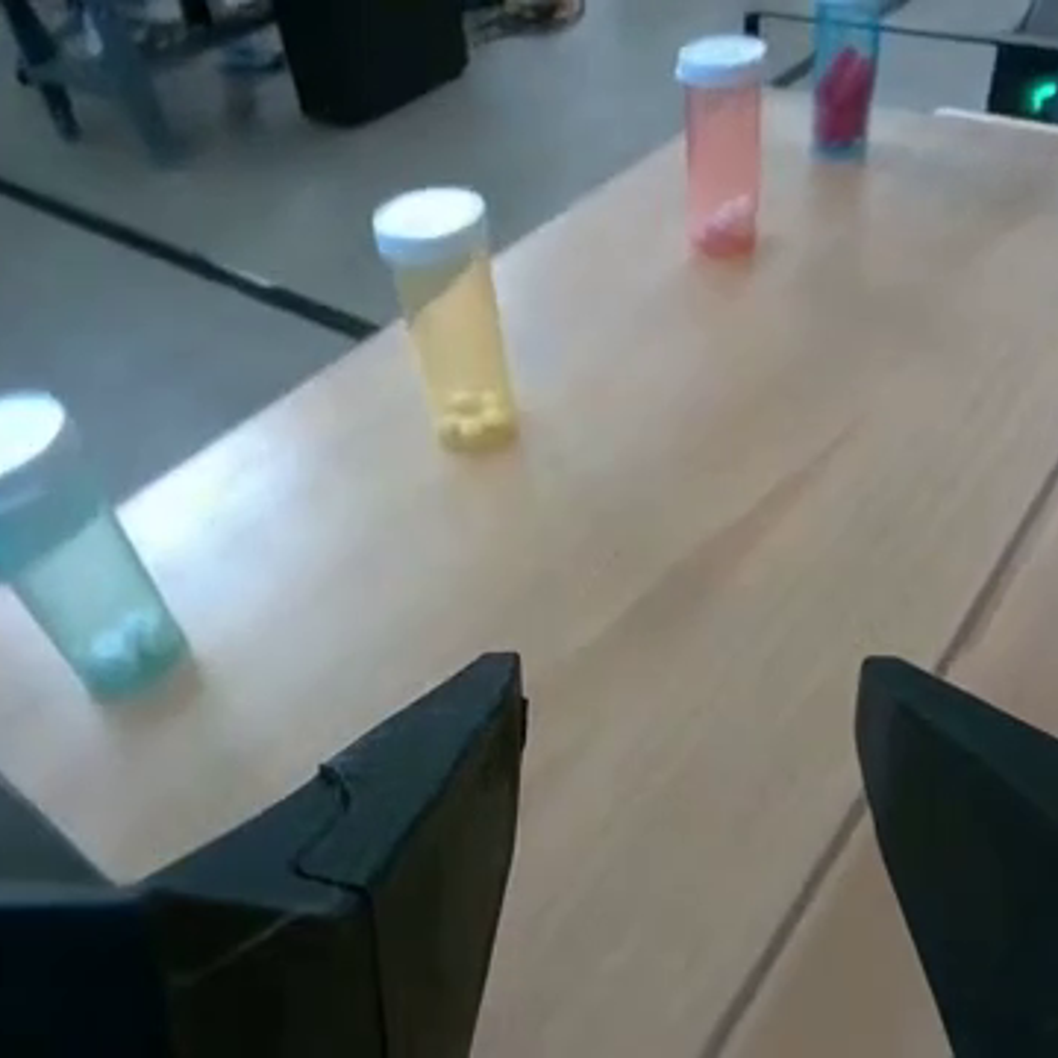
The real-world width of the yellow pill bottle at (427, 224) is close to 0.022 m.
Between the pink bottle at (721, 60) and the yellow pill bottle at (427, 224), the one that comes first in depth is the yellow pill bottle.
End to end, the yellow pill bottle at (427, 224) spans about 0.066 m.
